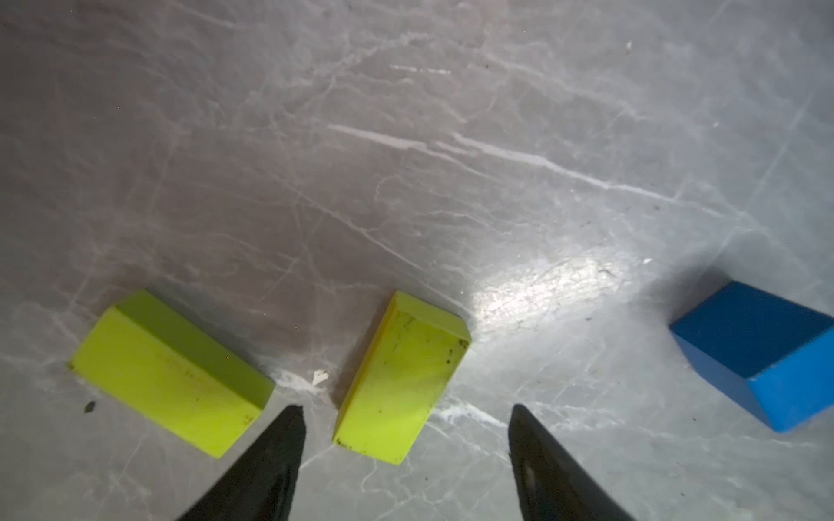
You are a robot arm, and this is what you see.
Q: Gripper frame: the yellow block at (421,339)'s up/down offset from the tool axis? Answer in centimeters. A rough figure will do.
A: up by 2
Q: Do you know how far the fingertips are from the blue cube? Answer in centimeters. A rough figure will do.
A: 12
